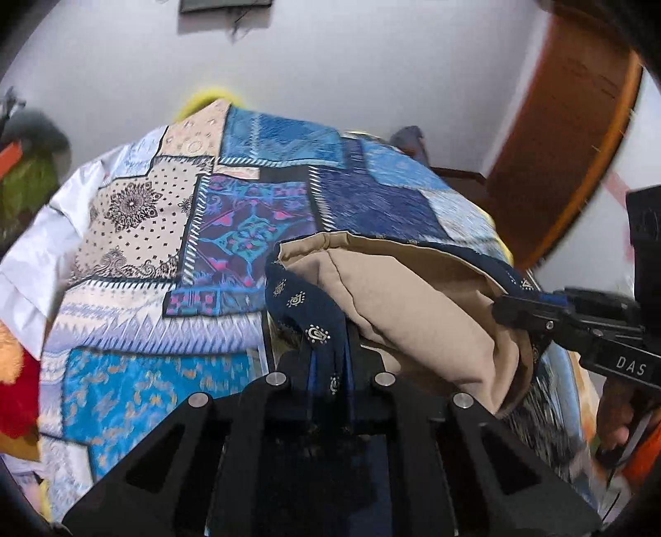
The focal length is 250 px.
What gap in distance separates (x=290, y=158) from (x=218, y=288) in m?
0.317

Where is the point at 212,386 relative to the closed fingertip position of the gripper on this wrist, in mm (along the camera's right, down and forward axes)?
(-122, 90, 92)

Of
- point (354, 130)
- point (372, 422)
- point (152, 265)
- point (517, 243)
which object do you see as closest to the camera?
point (372, 422)

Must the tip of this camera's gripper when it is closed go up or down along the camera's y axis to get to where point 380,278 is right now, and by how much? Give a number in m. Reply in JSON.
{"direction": "up", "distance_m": 0.028}

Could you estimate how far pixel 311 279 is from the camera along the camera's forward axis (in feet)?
0.457

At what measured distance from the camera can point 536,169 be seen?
4.374 ft

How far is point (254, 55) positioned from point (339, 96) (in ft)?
1.659

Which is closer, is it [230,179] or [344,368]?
[344,368]

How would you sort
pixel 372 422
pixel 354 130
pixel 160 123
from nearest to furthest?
1. pixel 372 422
2. pixel 160 123
3. pixel 354 130

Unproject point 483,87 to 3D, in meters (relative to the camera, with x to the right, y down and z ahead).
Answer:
(1.086, -1.267, 1.216)

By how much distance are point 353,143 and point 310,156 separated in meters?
0.121

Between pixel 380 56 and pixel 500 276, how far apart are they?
1.401 metres

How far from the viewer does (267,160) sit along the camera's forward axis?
0.457 metres

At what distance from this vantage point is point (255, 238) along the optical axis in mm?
351

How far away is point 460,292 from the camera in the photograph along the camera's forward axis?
0.509ft

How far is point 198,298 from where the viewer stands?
26.5 centimetres

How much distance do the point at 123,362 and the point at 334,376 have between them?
272mm

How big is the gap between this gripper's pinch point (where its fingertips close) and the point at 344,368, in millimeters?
44

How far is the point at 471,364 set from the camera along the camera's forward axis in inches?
4.40

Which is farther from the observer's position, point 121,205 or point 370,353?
point 121,205

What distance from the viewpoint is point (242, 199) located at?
407mm

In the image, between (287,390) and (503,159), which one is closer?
(287,390)

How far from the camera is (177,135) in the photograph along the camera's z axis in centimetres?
40.0

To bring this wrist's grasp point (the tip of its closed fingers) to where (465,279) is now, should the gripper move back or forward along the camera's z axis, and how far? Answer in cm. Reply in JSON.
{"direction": "forward", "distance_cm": 2.7}

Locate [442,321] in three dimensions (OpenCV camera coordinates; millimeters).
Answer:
(60, 30, 125)

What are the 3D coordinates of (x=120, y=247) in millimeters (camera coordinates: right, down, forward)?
(-309, -27, 277)

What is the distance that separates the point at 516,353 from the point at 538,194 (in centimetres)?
197.0
